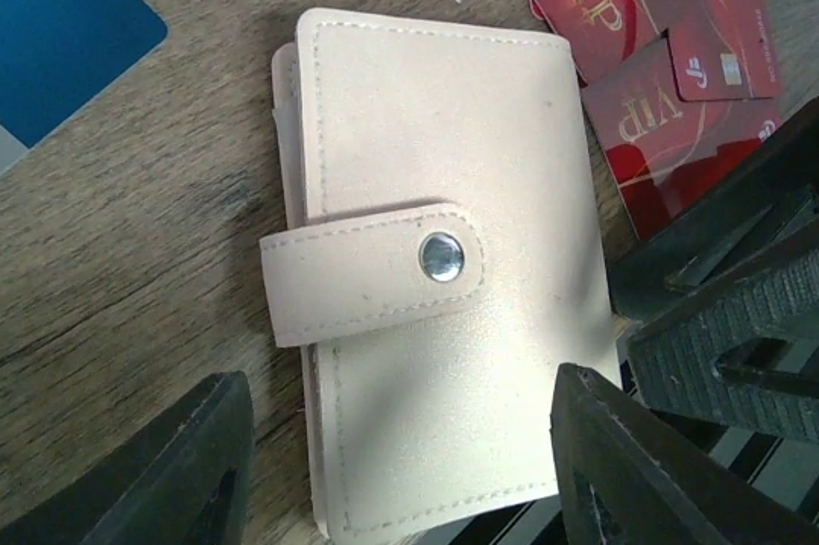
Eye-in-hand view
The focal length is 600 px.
If the blue card at (x=3, y=69) slides left in the image, does the sideways gap between it and the metal snap at (x=442, y=255) get smaller?
Answer:
no
Suppose someone mistakenly exchanged the positions of the blue card at (x=3, y=69) and the metal snap at (x=442, y=255). Would the metal snap at (x=442, y=255) end up on the left or right of the blue card at (x=3, y=69) from this camera's view?
Answer:
left
